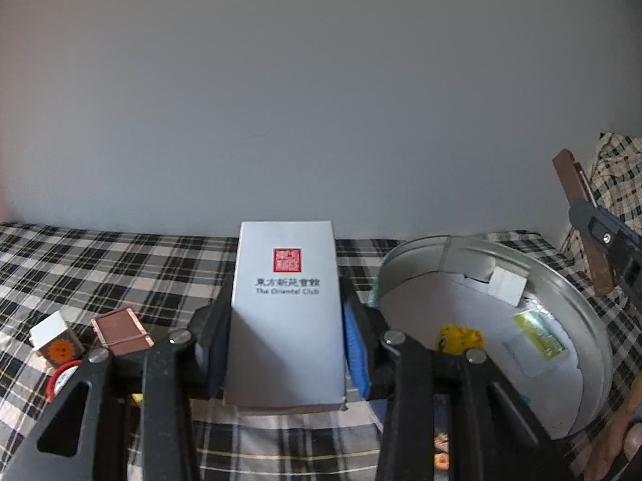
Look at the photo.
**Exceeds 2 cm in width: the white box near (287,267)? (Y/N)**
Y

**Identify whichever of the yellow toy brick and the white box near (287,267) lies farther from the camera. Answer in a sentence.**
For the yellow toy brick versus the white box near (287,267), the deeper object is the yellow toy brick.

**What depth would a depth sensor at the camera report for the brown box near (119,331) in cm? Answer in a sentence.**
The distance between the camera and the brown box near (119,331) comes out to 19.2 cm.

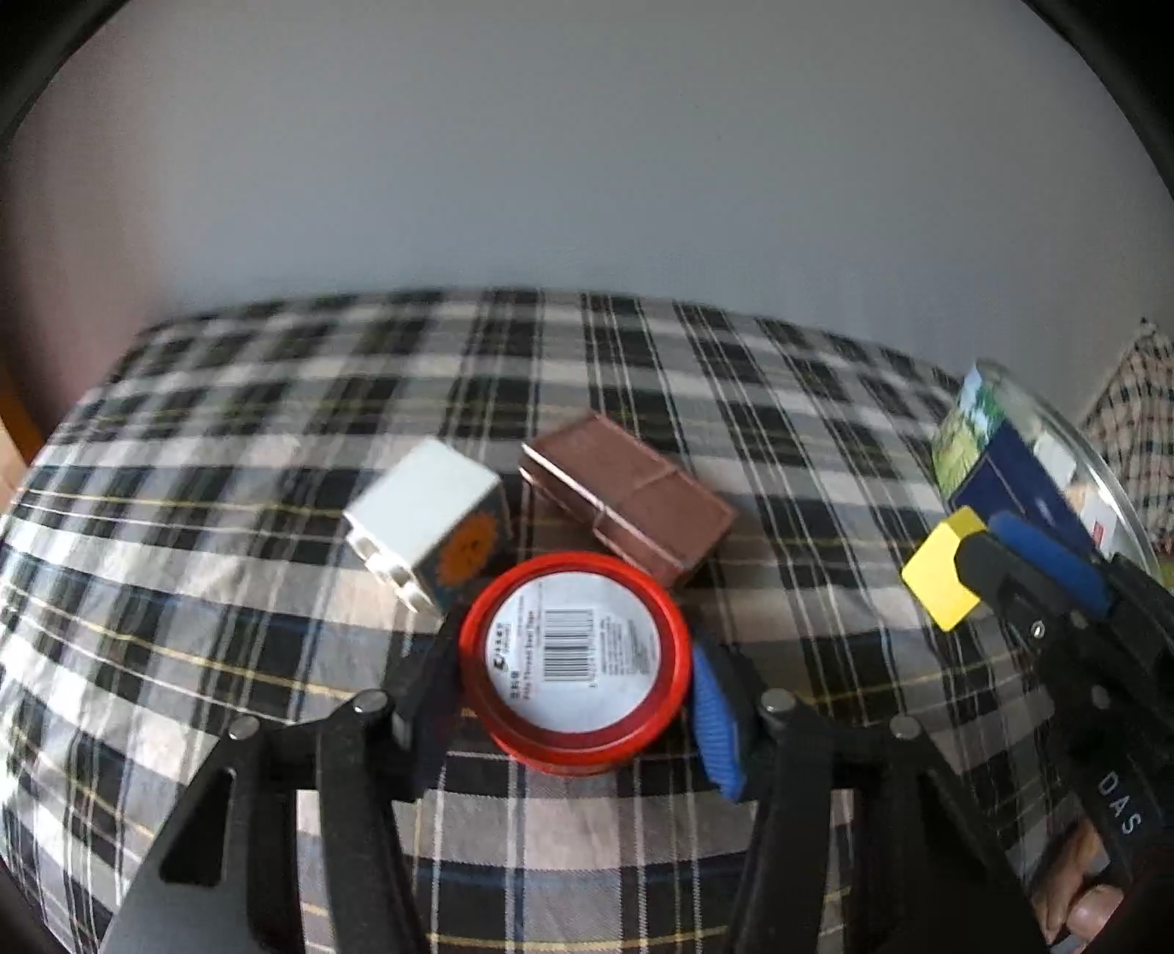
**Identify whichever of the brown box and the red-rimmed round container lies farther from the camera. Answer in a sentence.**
For the brown box versus the red-rimmed round container, the deeper object is the brown box.

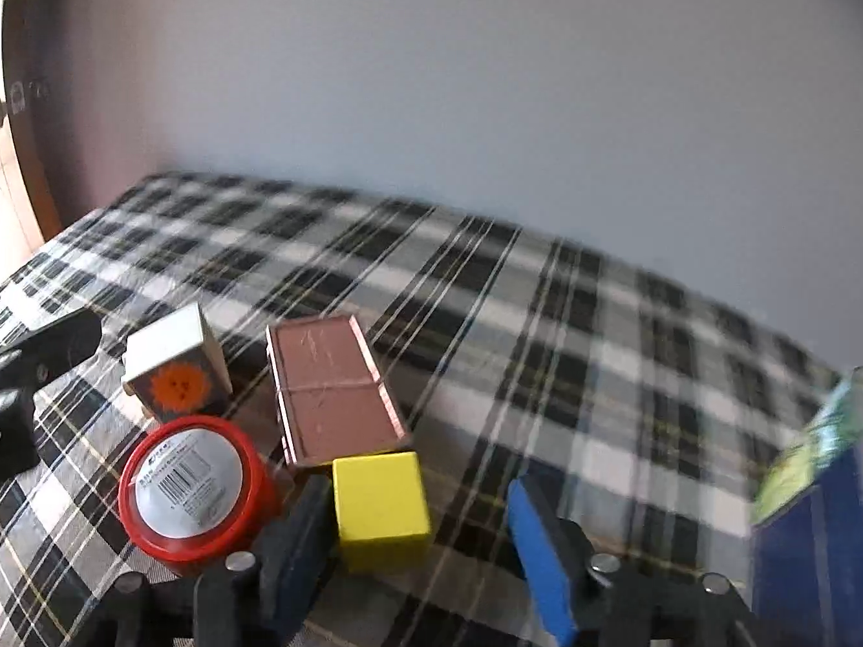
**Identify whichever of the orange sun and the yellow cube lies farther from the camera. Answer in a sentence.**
For the orange sun versus the yellow cube, the deeper object is the orange sun.

